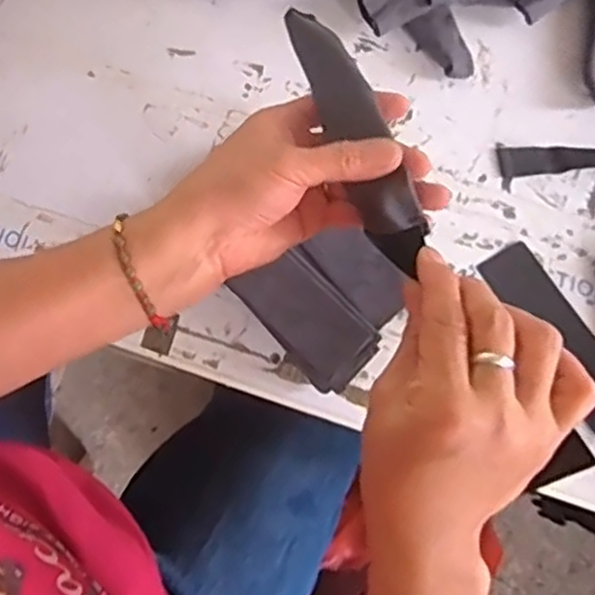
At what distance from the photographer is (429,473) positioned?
1.160 feet

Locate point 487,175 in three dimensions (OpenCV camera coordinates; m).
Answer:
(0.152, -0.104, 0.614)

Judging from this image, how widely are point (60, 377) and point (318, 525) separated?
0.746m

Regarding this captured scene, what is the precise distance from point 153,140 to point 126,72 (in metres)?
0.065

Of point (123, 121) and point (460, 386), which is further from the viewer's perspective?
point (123, 121)

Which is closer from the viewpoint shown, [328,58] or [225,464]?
[328,58]

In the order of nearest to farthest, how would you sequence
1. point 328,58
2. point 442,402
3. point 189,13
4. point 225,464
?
1. point 442,402
2. point 328,58
3. point 189,13
4. point 225,464

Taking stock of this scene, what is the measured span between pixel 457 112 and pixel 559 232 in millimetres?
123

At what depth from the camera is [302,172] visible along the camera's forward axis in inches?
14.69

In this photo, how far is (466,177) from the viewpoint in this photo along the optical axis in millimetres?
610

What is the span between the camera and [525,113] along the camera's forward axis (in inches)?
24.66

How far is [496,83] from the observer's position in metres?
0.625

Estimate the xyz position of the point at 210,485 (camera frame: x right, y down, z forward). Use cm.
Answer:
(-7.7, 14.9, 63.4)

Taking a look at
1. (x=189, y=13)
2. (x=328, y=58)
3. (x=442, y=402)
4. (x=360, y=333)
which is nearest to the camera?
(x=442, y=402)

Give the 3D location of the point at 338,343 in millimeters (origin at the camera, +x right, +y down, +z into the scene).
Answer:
(25, 27, 527)

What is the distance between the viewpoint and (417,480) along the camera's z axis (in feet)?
1.168

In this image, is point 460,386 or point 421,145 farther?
point 421,145

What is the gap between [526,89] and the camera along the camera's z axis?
0.630 m

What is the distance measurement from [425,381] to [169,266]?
0.441 feet

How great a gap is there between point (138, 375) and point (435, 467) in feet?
3.223

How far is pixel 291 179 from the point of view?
372 millimetres

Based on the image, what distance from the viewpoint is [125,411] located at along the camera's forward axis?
4.201 ft

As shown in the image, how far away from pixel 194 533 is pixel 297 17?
0.410m
